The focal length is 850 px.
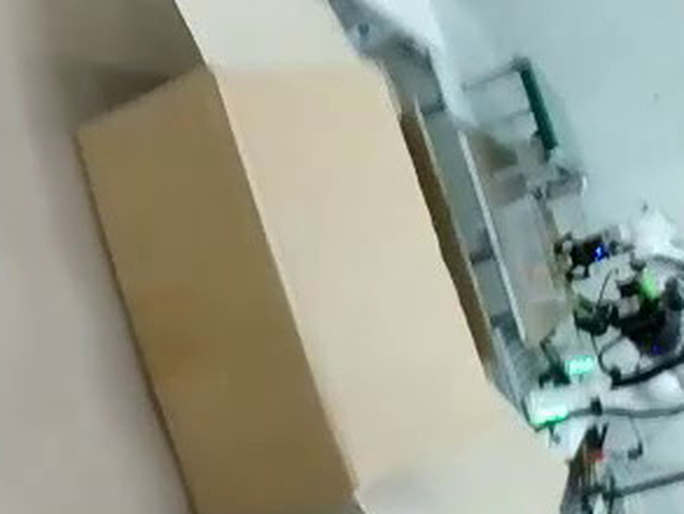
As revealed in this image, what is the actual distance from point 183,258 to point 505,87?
2285mm

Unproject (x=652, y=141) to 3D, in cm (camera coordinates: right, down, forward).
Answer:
(131.6, -51.0, 343.3)

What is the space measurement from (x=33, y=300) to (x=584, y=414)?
72.08 inches

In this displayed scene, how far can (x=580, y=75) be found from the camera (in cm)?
351.9

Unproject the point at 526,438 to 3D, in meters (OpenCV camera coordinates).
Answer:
(0.161, 0.157, 0.717)

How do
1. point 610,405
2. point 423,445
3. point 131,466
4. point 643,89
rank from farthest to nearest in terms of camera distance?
1. point 643,89
2. point 610,405
3. point 423,445
4. point 131,466

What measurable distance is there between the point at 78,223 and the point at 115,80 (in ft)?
0.42

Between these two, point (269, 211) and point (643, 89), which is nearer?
point (269, 211)

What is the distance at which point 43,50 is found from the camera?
0.48 meters

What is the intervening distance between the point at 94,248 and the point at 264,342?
11.6 centimetres

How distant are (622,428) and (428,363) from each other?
2529mm

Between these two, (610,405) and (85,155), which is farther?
(610,405)

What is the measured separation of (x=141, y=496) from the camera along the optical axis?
0.44 metres

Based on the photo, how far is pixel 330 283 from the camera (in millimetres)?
500

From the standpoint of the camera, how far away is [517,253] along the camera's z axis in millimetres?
2310

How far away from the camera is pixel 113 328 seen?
46.9 cm

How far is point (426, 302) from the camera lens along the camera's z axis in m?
0.66

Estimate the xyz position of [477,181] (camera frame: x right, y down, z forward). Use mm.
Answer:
(326, -186, 2030)

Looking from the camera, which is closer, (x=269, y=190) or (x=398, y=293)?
(x=269, y=190)

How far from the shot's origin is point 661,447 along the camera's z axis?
10.350ft

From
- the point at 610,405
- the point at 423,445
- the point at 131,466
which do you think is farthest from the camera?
the point at 610,405

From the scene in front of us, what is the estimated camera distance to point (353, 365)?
0.50 meters

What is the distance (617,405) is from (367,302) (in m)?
1.69
